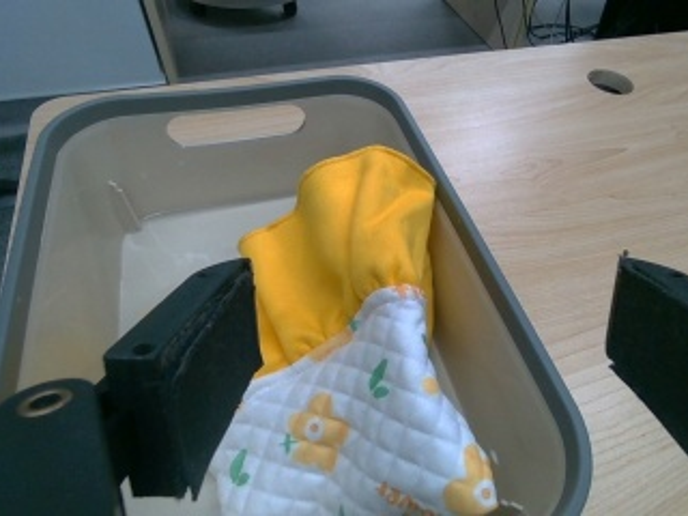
* **camera-to-point at [1, 123] distance (inches):** 50.0
* **distance between the cloth at [360, 280] and the point at [1, 123] (inches):** 56.5
* **closest to lens, the point at [611, 448] or the cloth at [360, 280]:** cloth at [360, 280]
* **camera distance difference the point at [609, 127] vs the point at [471, 256] (inches):** 8.1
* **the point at [502, 368] range from camera (inches):** 7.8
* **distance the point at [611, 448] to the point at [609, 127] (inches):** 12.2
* **distance from camera to the point at [271, 465] (inches):** 7.7
